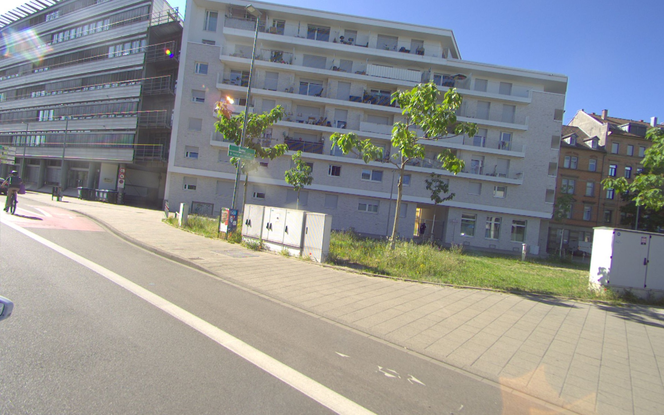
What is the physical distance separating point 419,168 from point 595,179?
3606cm

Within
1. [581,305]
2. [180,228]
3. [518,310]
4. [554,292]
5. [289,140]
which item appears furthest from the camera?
[289,140]

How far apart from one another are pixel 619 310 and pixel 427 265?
451cm

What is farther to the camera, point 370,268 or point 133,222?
point 133,222

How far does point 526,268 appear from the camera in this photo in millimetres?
15785

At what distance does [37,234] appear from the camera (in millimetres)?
10294

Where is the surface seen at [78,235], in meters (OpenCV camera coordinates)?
(-8.41, 0.59, 11.25)

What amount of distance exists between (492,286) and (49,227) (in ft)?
48.9

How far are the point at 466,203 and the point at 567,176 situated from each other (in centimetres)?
2774

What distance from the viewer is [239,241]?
492 inches

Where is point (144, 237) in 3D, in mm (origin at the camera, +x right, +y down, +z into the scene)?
(-6655, 681, 11998)

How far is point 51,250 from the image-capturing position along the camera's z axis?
26.0ft

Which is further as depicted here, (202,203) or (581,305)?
(202,203)

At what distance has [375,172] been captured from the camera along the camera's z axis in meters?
35.7

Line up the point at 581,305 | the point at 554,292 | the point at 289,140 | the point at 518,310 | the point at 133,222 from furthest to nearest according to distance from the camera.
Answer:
the point at 289,140, the point at 133,222, the point at 554,292, the point at 581,305, the point at 518,310

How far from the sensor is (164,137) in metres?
38.2

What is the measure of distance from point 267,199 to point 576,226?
155 ft

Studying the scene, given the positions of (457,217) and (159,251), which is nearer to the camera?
(159,251)

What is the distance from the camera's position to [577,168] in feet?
171

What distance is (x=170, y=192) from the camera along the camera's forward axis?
34.8 m

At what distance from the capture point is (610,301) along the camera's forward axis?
915cm

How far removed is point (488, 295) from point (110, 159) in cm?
4099

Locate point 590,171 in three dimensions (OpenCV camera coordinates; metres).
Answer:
(39.43, -6.73, 52.44)
